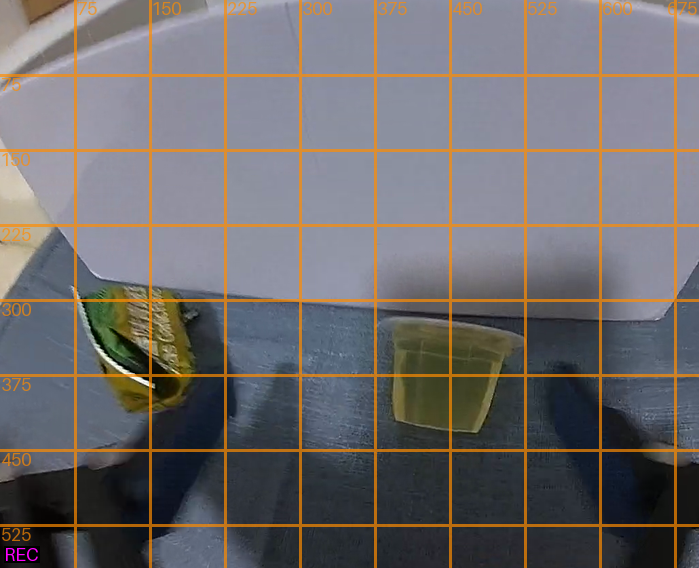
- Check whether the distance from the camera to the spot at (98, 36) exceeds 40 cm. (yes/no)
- no
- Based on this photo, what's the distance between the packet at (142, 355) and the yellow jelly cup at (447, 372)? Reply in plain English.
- roughly 10 cm
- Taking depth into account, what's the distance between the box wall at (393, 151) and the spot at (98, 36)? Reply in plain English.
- They're about 20 cm apart.
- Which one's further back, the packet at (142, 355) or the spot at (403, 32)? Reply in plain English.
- I'd go with the packet at (142, 355).
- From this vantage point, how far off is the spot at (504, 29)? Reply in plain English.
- Around 7 cm.
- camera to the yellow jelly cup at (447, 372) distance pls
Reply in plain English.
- It's roughly 12 cm from the lens.
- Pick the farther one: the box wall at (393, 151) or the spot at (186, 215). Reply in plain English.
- The spot at (186, 215).
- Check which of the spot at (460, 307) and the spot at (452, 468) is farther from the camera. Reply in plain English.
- Looks like the spot at (460, 307).
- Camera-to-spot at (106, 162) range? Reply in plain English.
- The spot at (106, 162) sits about 12 cm away.
